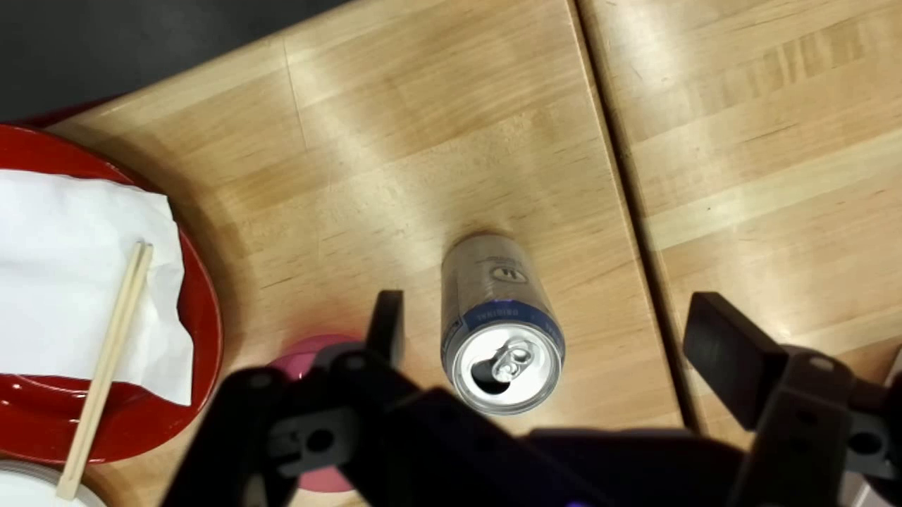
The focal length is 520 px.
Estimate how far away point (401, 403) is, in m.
0.09
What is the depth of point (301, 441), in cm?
11.0
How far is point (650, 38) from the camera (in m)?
0.32
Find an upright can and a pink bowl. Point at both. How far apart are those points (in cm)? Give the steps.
Upright can: at (489, 286), depth ≈ 27.7 cm
Pink bowl: at (297, 360), depth ≈ 38.2 cm
Offset in the image plane ≈ 14.7 cm
Depth offset = 38.2 - 27.7 = 10.5 cm
Distance = √(offset in the image plane² + depth offset²) = √(14.7² + 10.5²) = 18.1 cm
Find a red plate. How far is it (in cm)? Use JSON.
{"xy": [203, 310], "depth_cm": 35.1}
